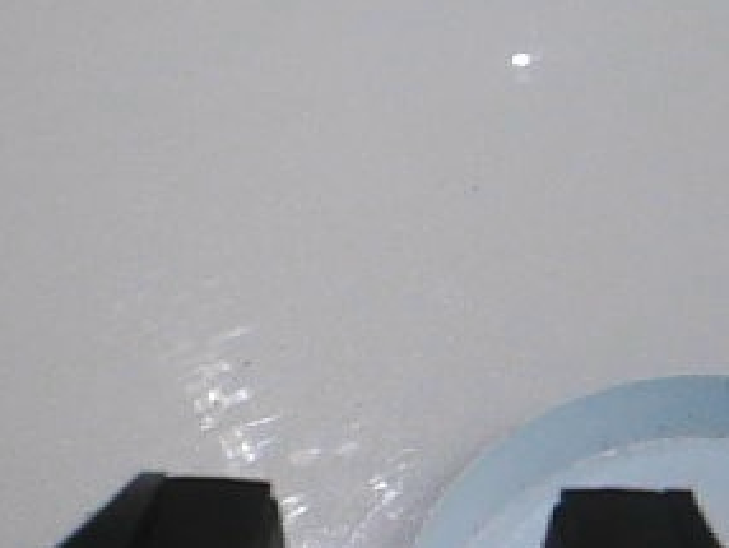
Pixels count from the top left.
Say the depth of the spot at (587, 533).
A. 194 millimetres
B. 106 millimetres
B. 106 millimetres
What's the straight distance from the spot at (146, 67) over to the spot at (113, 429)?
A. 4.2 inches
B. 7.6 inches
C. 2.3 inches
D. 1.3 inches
B. 7.6 inches
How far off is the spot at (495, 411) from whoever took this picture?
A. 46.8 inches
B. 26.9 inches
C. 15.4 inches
C. 15.4 inches
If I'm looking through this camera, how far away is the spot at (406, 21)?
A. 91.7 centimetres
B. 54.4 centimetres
B. 54.4 centimetres
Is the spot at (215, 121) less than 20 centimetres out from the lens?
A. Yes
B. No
B. No
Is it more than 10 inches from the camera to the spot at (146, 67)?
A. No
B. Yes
B. Yes
